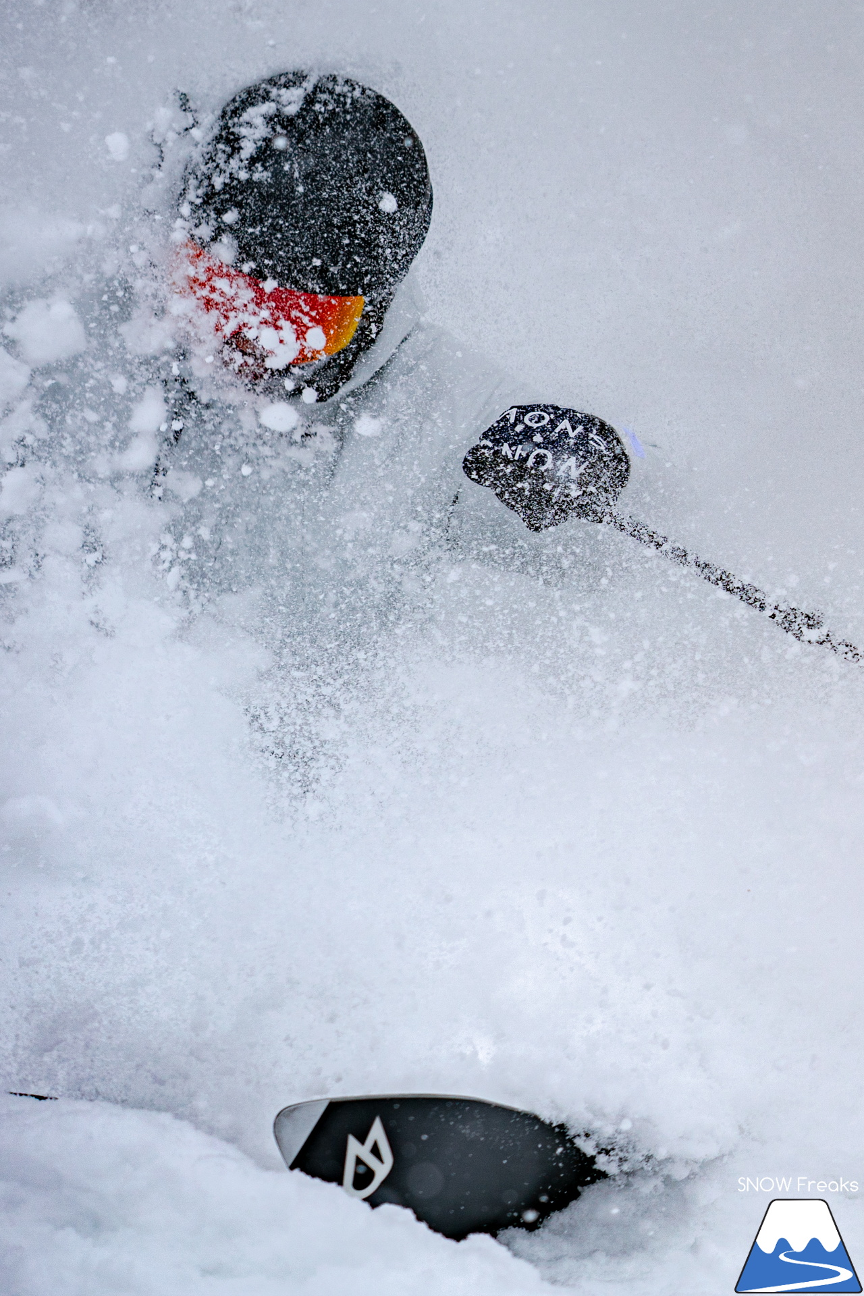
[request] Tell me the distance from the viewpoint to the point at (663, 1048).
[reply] 71.8 centimeters
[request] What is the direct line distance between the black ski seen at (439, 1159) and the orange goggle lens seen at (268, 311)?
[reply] 75.2 centimeters
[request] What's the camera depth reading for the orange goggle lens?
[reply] 69.2 centimeters
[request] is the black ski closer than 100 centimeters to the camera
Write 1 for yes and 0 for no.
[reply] 1
